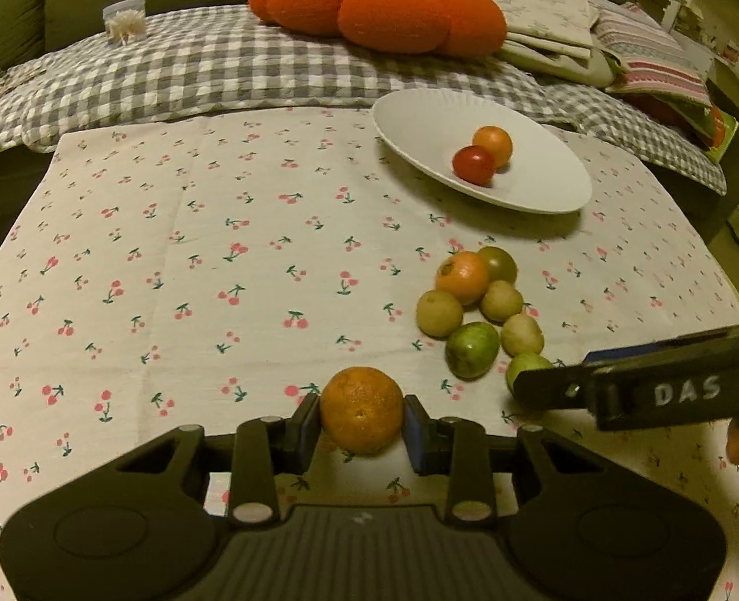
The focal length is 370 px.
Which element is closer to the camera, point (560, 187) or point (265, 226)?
point (265, 226)

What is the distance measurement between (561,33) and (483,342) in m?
0.659

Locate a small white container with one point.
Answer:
(124, 24)

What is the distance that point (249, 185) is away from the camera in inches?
11.09

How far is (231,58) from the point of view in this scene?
338mm

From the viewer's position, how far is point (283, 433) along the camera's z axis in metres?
0.106

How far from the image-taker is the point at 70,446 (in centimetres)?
14.0

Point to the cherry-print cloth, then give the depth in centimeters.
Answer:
(191, 279), 21.9 centimeters

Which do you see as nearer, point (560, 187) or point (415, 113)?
point (560, 187)

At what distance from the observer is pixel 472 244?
273 millimetres

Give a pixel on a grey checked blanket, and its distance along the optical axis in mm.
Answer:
(191,73), 325 mm

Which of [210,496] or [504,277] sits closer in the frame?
[210,496]

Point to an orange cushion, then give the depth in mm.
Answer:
[391,14], 324 mm

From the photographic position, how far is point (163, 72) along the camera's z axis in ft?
1.038

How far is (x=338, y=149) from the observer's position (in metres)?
0.320

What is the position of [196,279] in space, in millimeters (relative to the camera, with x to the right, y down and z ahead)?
(-110, -14, 219)

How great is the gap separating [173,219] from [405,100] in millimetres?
251

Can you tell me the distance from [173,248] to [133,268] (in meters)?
0.032

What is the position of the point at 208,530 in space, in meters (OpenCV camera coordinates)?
(-0.027, 0.039, 0.050)

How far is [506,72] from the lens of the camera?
45.5 cm

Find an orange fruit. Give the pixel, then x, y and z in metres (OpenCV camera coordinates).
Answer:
(361, 409), at (-0.003, 0.041, 0.138)
